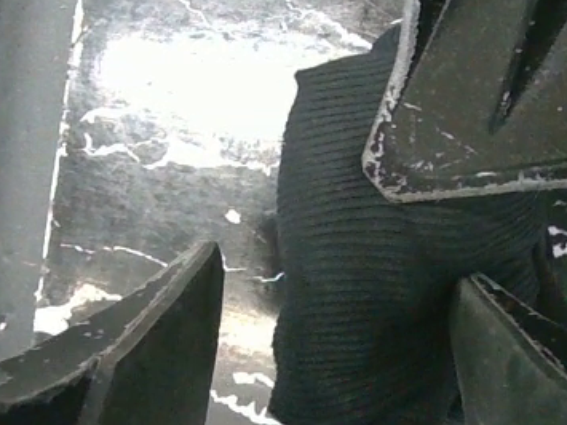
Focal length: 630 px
Q1. When you look at this picture and think about how far things are from the camera, which would you say is nearer, the point at (310, 34) or the point at (27, 131)?
A1. the point at (310, 34)

Q2. From where the camera stands, is the point at (455, 104) or the point at (307, 21) closer?
A2. the point at (455, 104)

Q3. Which one is less deep in the scene, the point at (427, 168) or the point at (280, 63)?
A3. the point at (427, 168)

Q4. I want to know how far the point at (455, 104) is from the point at (307, 21).
A4. approx. 6.7 cm

Q5. Guess how far the point at (368, 61) is from the lens.
A5. approx. 14.8 cm

Q6. How far would I have to move to get from the point at (368, 61) to the point at (280, 63) in a straight line?
A6. approx. 2.7 cm

